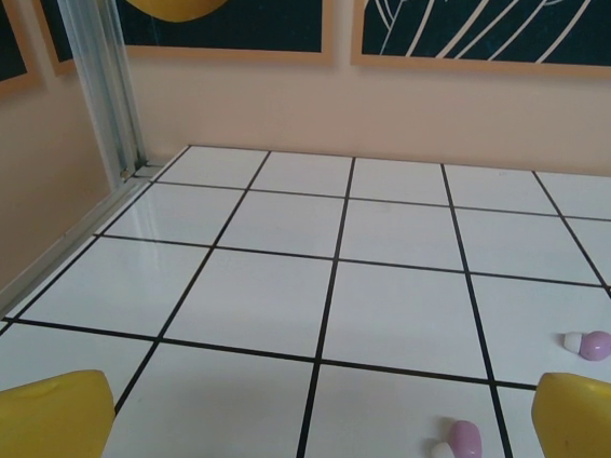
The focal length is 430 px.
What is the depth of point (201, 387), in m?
0.23
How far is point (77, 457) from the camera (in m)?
0.08
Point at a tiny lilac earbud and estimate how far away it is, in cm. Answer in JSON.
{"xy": [595, 346], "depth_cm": 25.0}
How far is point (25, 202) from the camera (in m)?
0.38
